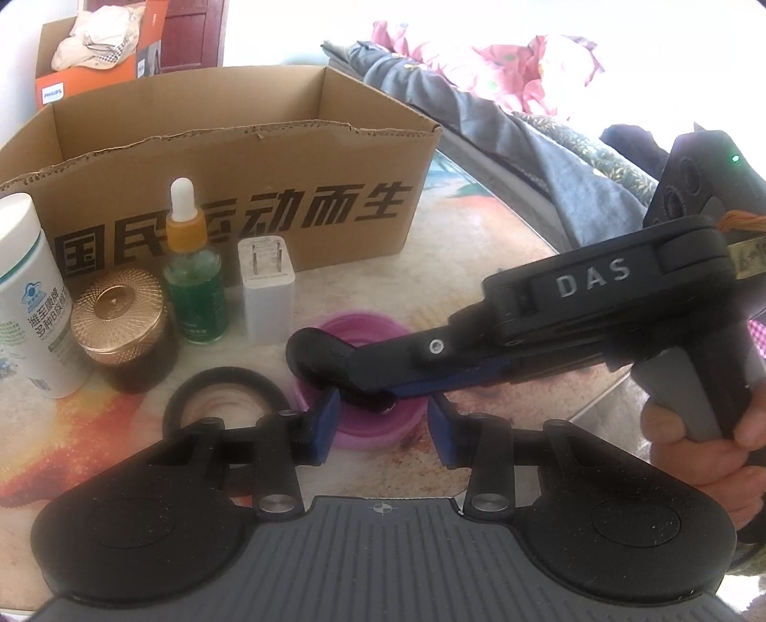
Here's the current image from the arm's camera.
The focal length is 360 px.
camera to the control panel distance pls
I can't spot any control panel.
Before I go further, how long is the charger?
around 5.9 cm
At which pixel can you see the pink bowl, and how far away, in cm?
(375, 426), 16.2 cm
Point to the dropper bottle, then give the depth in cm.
(194, 283), 15.1 cm
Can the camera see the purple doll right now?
no
